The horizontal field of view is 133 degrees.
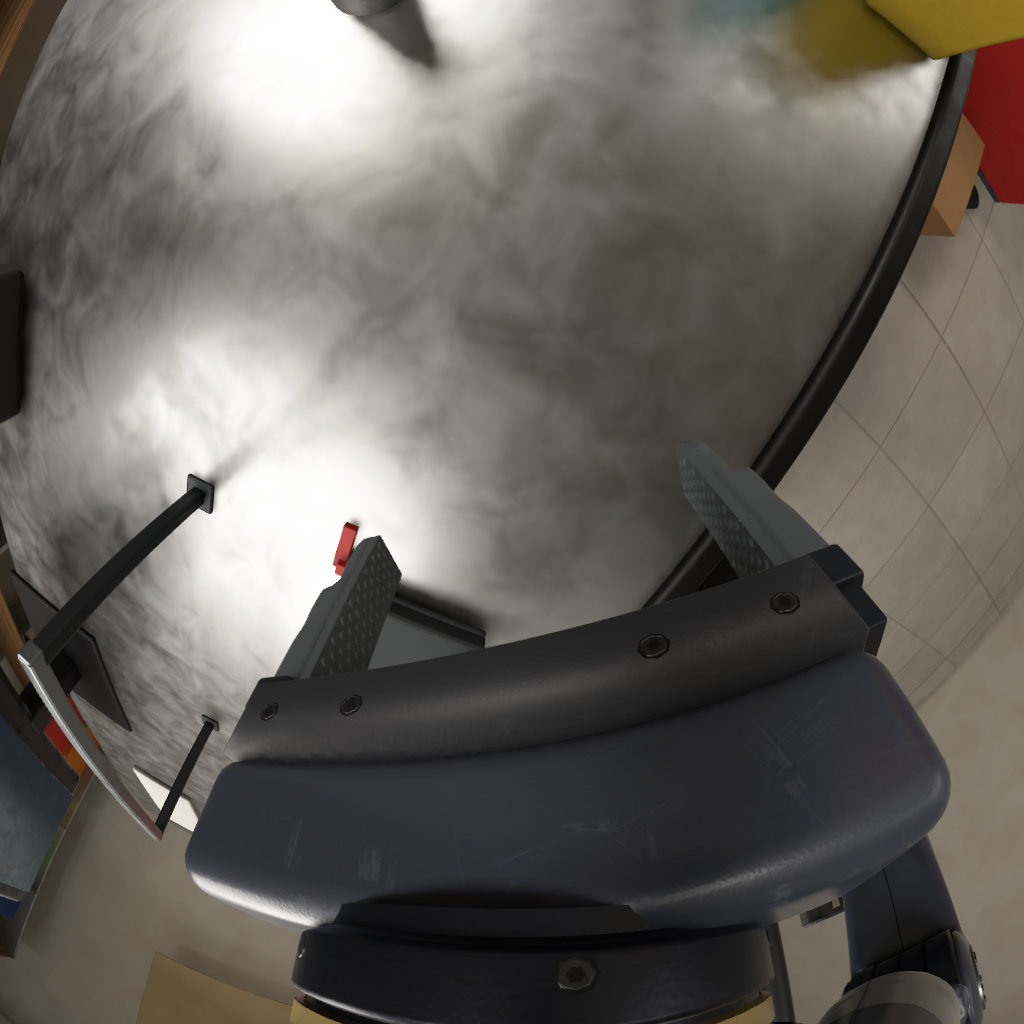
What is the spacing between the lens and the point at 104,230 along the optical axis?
0.674ft

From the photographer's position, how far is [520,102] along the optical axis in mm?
189

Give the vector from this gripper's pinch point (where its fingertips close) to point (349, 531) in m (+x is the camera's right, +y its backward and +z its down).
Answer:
(-0.136, -0.179, 0.015)

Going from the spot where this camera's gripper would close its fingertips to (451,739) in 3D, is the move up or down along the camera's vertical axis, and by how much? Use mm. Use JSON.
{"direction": "down", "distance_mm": 31}

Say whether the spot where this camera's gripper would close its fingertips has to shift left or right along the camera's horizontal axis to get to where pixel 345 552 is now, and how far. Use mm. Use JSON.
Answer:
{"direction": "left", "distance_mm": 144}

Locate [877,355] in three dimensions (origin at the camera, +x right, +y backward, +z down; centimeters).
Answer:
(127.8, -109.3, -54.7)

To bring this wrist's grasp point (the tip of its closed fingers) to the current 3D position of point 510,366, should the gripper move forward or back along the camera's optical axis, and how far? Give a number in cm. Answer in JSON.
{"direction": "forward", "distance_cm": 12.2}

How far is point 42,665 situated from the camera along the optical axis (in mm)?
142

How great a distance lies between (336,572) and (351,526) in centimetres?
4.4

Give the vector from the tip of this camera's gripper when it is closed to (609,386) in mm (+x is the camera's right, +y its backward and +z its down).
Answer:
(59, -126, -85)

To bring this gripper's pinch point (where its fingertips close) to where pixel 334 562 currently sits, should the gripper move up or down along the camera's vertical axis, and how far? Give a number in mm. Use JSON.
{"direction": "down", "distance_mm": 42}

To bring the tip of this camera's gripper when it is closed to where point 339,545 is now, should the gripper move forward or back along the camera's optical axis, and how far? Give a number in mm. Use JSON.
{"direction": "forward", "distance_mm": 186}

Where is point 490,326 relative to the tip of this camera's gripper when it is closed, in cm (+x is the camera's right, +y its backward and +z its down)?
(-2.0, -10.9, -12.0)

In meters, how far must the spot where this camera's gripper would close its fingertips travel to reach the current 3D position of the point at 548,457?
0.16

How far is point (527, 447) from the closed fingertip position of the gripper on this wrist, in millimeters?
156

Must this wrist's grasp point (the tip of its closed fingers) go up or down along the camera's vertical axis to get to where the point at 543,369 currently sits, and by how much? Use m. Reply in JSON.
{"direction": "up", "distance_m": 0.094}

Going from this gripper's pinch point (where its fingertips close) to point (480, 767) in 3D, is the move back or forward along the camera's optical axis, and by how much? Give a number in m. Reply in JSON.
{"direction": "back", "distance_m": 0.107}

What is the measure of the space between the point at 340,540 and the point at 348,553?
13 millimetres

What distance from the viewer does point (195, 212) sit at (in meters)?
0.21

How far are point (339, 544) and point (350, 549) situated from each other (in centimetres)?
1.0
